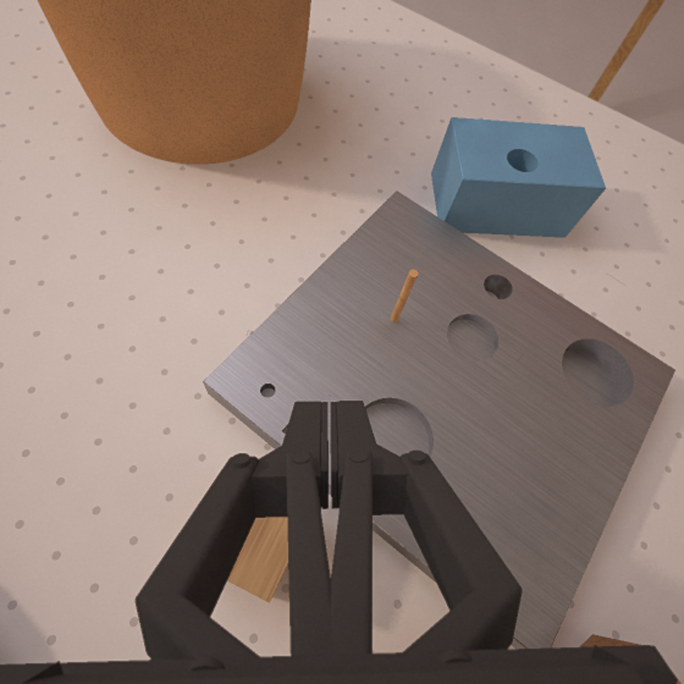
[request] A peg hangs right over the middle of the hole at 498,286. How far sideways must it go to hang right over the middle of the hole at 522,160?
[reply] Approximately 7.1cm.
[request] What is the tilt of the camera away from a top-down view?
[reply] Approximately 27 deg.
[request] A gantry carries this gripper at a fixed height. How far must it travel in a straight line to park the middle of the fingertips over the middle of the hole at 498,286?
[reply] Approximately 14.1cm.
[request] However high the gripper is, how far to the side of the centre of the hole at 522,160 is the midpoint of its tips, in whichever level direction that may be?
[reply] Approximately 20.4cm.
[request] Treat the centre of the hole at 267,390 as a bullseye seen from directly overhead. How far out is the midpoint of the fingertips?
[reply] Approximately 4.1cm.
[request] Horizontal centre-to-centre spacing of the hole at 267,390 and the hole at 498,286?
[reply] Approximately 14.2cm.
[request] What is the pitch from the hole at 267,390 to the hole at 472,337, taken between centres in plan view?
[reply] Approximately 11.1cm.
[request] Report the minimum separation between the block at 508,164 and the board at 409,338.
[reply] Approximately 0.6cm.
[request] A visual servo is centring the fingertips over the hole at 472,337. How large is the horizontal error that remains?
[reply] Approximately 10.5cm.
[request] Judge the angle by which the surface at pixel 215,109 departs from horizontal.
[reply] Approximately 86 deg.
